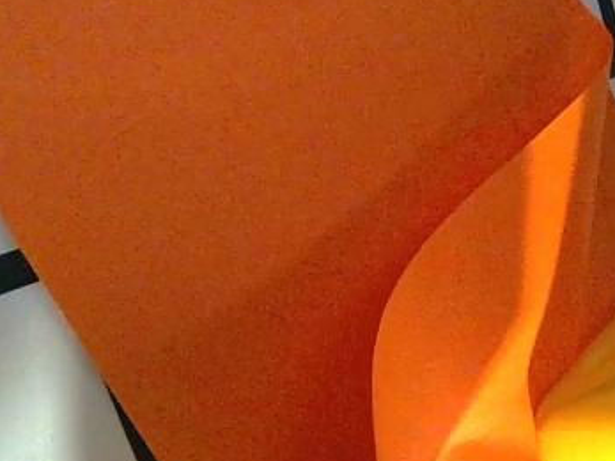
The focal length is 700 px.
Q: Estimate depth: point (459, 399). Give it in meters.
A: 0.097 m
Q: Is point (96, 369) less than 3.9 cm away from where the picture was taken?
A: no
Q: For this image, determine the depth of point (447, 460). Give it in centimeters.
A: 9.5 cm
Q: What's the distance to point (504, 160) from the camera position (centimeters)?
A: 10.8 cm
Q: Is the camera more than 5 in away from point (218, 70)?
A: no
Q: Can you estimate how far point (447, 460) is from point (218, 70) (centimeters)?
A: 6.1 cm
